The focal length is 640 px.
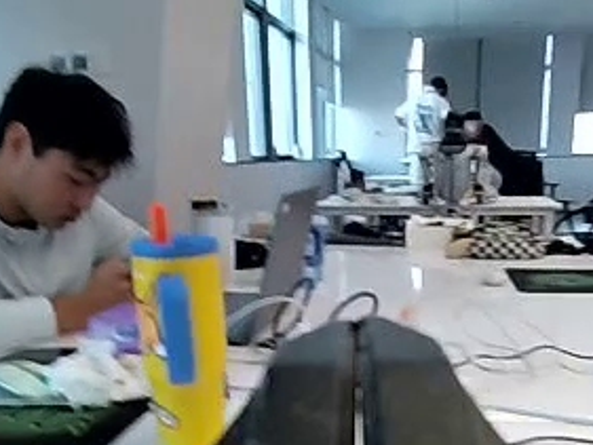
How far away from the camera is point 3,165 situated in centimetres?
122.0

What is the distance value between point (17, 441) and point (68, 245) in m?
0.763

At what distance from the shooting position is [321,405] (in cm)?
7.0

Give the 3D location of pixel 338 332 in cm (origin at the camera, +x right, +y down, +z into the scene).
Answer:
(0.6, 1.5, 8.8)

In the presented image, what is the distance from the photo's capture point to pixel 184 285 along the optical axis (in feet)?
1.964

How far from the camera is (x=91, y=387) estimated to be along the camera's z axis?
0.765 meters

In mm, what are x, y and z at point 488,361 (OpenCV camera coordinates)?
(274, 197, 876)

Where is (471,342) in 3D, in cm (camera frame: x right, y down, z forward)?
(27.7, 18.9, 97.8)

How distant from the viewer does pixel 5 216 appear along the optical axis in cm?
124.6

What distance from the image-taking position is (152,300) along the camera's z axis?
0.605 metres

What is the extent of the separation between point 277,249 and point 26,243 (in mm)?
557

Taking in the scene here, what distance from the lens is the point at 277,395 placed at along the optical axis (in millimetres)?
72

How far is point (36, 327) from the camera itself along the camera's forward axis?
3.429 feet

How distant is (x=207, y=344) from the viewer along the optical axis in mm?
622

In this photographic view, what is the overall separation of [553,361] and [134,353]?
580mm

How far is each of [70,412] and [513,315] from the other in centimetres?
77.6
